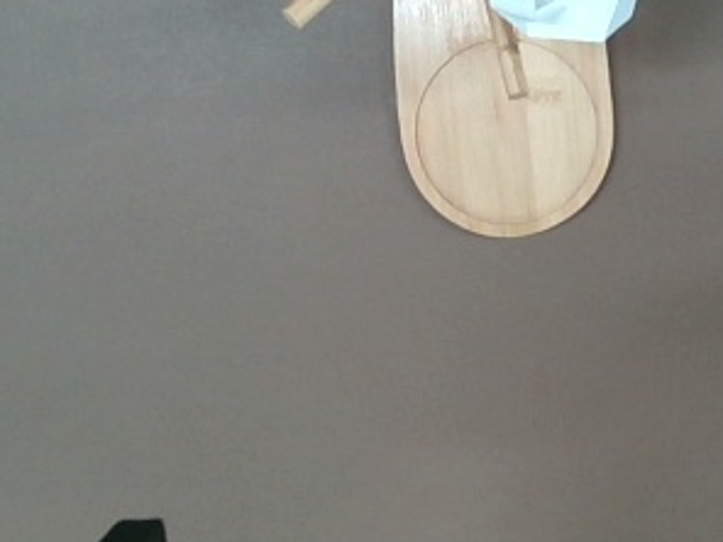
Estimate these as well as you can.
- depth of point (296, 191)
- The camera is 645 mm from point (296, 191).
- Point (272, 445): less than 300 mm from camera? True or false?
- False
- Tell me the distance from the viewpoint to point (203, 142).
- Looks like 650 mm.
- Could you check if point (338, 93) is closer to the camera than 1000 mm? True or false?
- True
- What's the distance to point (74, 54) from the camera position?
- Looks like 654 mm.
- How far is point (235, 494) from me, looking through this camera?
- Point (235, 494) sits about 700 mm away.
- what depth is point (52, 350) at
- Maybe 703 mm.
